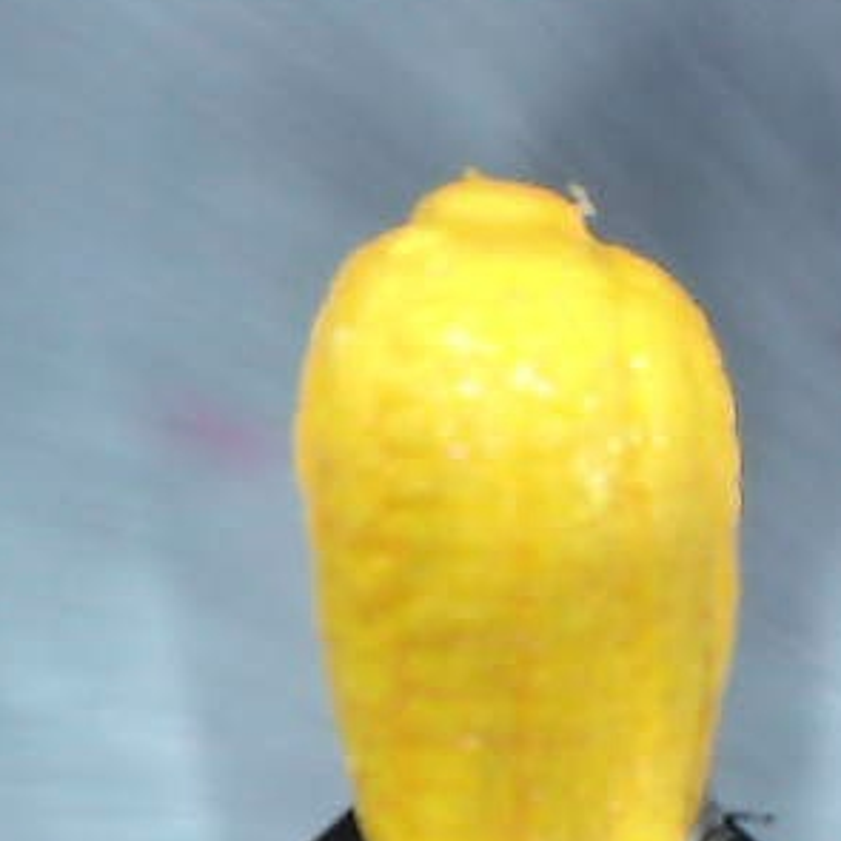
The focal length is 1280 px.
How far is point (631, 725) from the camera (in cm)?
11.8
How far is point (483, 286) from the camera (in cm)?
11.2
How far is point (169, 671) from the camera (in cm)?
20.5
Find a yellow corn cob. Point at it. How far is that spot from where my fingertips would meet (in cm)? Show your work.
Where the fingertips would meet: pixel (537, 839), depth ≈ 13.4 cm
Yellow corn cob: pixel (511, 431), depth ≈ 10.9 cm
Forward = object depth - fingertip depth = 10.9 - 13.4 = -2.5 cm
Right of the fingertips ≈ -0.2 cm
Down from the fingertips ≈ -4.0 cm
Straight-line distance = √(forward² + right² + down²) = √((-2.5)² + (-0.2)² + (-4.0)²) = 4.7 cm
